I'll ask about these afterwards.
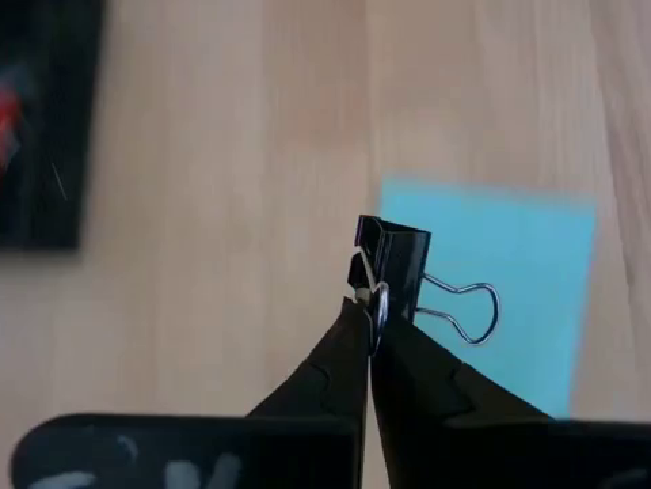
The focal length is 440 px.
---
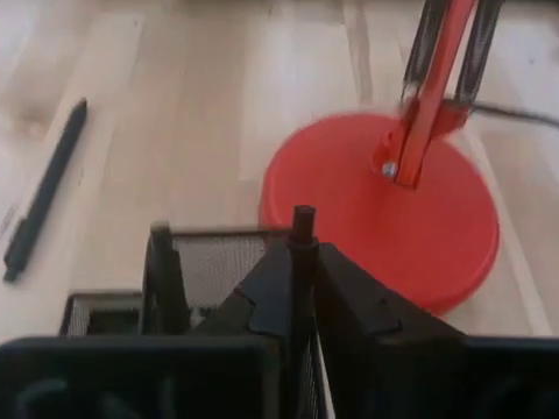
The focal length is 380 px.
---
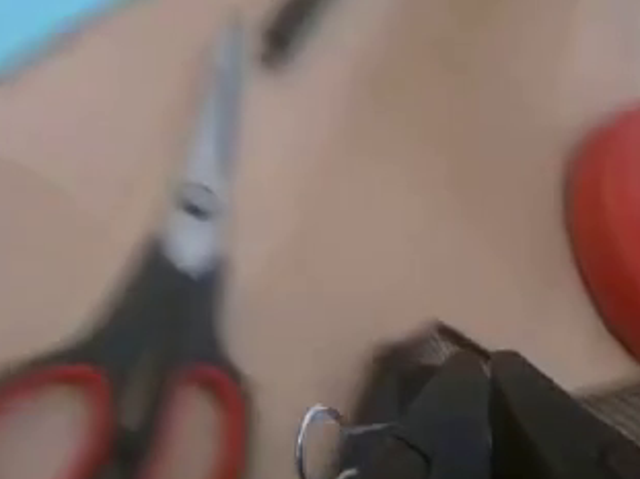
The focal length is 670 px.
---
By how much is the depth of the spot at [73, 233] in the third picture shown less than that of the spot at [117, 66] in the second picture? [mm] 102 mm
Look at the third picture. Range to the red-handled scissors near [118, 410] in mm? Approx. 186 mm
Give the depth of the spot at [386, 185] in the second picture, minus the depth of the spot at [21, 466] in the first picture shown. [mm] 195 mm
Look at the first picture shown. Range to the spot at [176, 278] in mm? Approx. 186 mm
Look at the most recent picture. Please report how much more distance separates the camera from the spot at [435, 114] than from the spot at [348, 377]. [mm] Approx. 61 mm
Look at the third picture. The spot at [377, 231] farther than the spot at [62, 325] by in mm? Approx. 59 mm
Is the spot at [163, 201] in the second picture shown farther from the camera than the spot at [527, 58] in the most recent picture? No
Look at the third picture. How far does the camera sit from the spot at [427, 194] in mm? Approx. 270 mm
